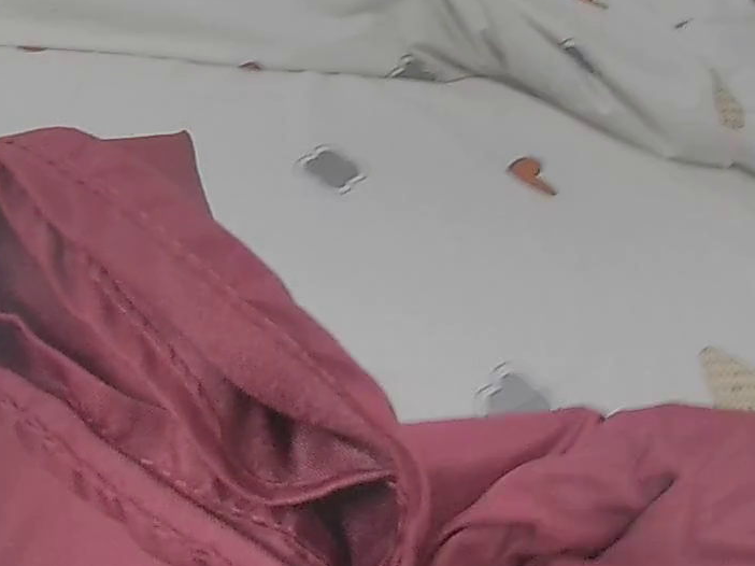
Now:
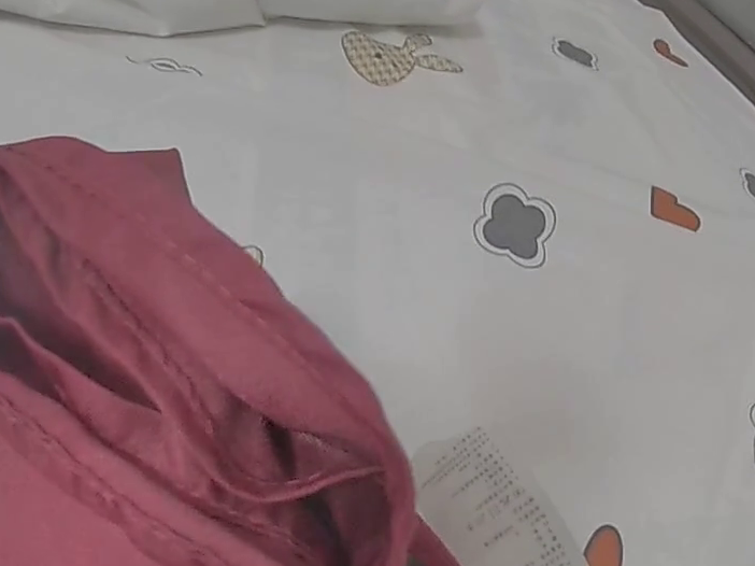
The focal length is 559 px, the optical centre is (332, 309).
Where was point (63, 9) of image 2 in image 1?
[602, 111]
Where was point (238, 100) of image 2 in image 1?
[734, 229]
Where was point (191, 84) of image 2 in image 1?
[701, 206]
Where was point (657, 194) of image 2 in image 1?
out of view
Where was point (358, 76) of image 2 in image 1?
out of view
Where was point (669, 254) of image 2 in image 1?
out of view
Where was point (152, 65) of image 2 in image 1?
[669, 181]
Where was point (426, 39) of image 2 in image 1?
out of view
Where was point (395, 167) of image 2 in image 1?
out of view
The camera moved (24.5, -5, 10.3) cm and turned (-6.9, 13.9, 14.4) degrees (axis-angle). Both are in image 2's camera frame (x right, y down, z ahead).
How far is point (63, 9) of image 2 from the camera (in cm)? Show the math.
Same point in image 1: (602, 111)
Lens distortion: too large to triangulate
Depth: about 32.5 cm
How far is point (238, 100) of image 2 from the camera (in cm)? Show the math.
Same point in image 1: (734, 229)
Lens distortion: too large to triangulate
Depth: about 32.5 cm
